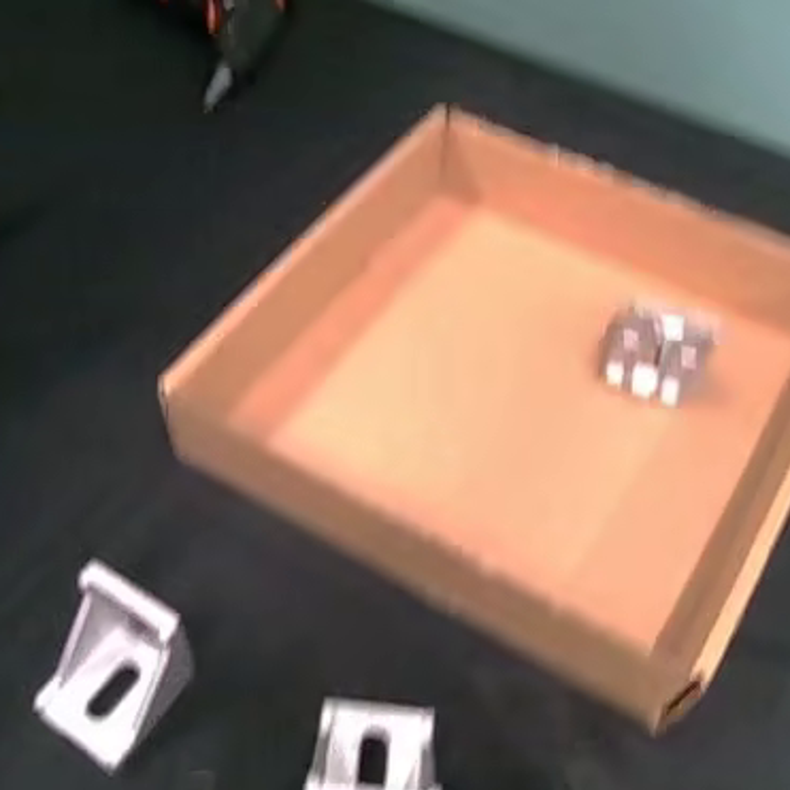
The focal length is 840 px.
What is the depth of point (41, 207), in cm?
40.2
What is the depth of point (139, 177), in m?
0.416
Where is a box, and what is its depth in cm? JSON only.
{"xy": [399, 392], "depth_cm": 34.0}
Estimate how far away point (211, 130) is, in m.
0.437
